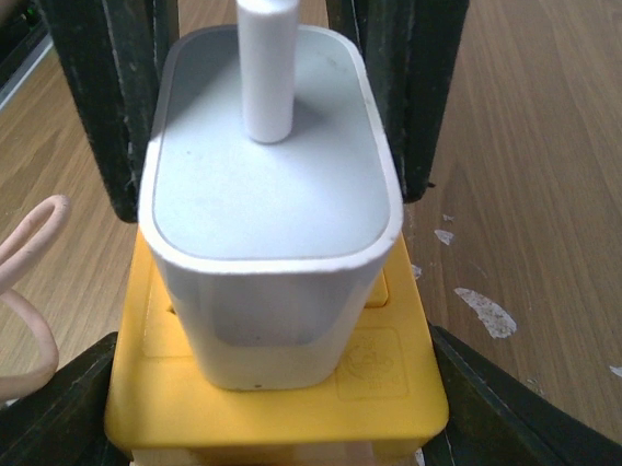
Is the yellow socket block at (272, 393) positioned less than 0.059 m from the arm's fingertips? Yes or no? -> yes
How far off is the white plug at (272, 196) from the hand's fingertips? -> 6.2 cm
